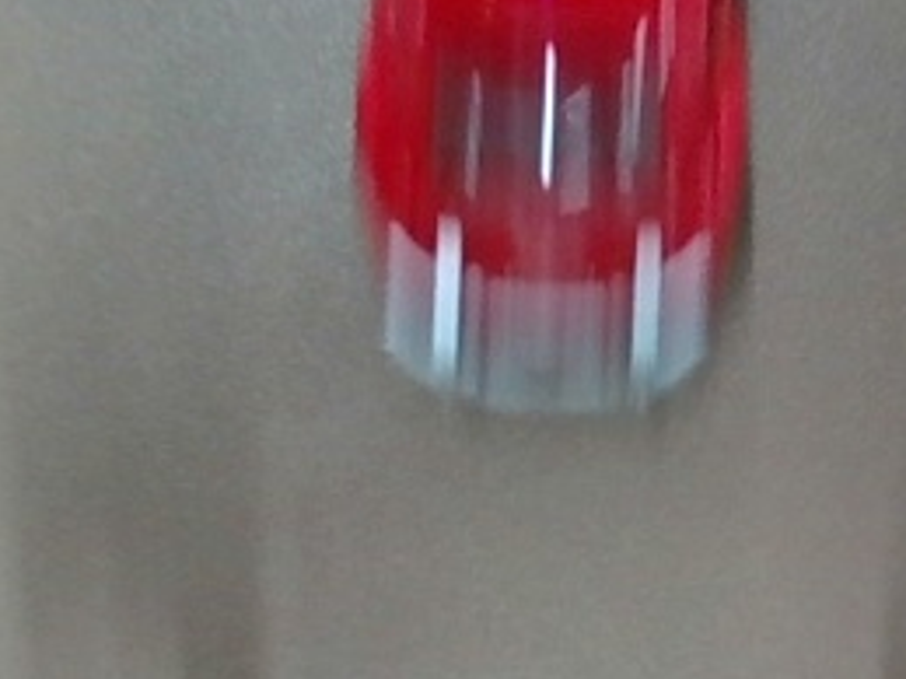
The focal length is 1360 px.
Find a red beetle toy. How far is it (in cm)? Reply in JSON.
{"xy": [554, 43], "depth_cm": 14.8}
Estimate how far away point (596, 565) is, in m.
0.18
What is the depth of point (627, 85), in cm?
15.3
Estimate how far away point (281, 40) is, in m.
0.17
